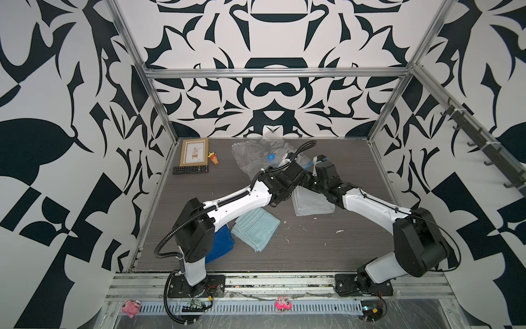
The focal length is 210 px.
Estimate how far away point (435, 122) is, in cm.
81.7
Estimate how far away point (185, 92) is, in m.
1.03
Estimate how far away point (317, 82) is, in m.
1.00
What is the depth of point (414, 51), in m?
0.89
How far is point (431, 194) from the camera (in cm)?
83.0
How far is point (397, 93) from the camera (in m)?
1.01
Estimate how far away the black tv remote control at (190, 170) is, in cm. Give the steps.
True size ≈ 18.2 cm
Endpoints: (171, 171), (208, 168)
Apparent size = √((208 - 171)² + (171 - 168)²) = 37 px
Depth = focal length × true size / apparent size = 210 × 18.2 / 37 = 103.3 cm
